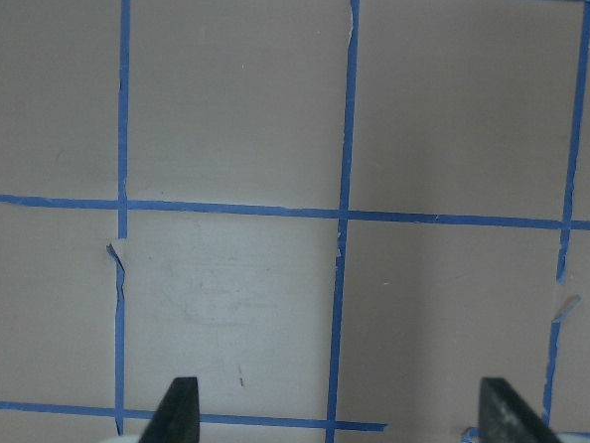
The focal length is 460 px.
Question: Kindly provide the distance between the table at (x=339, y=410) and the spot at (x=537, y=309). Use metres.
Answer: around 0.248m

Question: How far off is the spot at (x=283, y=304) from whoever took this picture in metres?
Answer: around 0.510m

Question: What's the camera's distance to the table at (x=339, y=410) in metres?
Answer: around 0.519m

Question: depth from camera for the spot at (x=269, y=374)
Use metres.
Answer: around 0.518m

Question: Estimate the distance that separates the spot at (x=269, y=374) and the spot at (x=416, y=50). Use metres.
Answer: around 0.387m

